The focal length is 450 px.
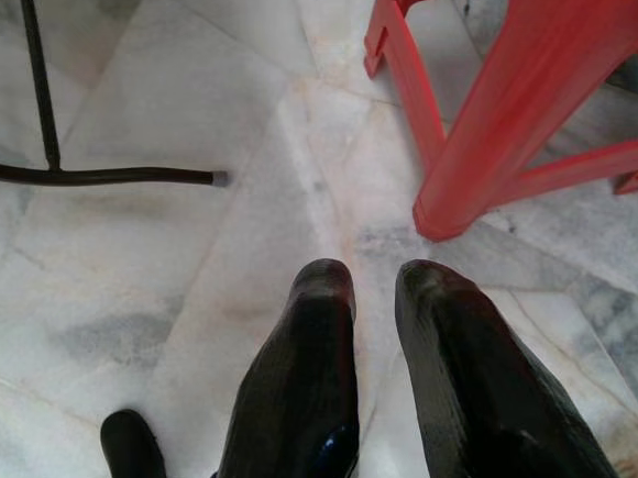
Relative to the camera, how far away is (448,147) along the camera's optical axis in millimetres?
499

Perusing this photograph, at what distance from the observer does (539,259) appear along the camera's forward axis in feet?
2.226

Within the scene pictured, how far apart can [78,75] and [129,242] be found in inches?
14.19

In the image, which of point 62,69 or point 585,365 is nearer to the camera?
point 585,365

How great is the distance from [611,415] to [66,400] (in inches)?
31.43

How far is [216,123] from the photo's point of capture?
759 millimetres

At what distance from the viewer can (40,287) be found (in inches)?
27.95

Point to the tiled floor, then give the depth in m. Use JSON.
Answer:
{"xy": [175, 257], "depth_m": 0.706}

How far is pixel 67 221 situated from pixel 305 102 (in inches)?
17.69

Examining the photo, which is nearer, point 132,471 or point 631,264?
point 132,471

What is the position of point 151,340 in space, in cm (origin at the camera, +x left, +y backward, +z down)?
(25.9, -67.5, 15.7)

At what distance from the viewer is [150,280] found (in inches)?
27.52

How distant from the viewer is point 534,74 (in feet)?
1.111

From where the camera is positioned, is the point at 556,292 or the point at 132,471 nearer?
the point at 132,471

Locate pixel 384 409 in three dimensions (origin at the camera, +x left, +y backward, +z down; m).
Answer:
(-0.095, -0.640, 0.247)

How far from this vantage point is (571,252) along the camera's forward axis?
2.229 ft

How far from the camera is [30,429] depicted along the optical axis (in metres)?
0.657

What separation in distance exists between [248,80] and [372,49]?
0.222 metres
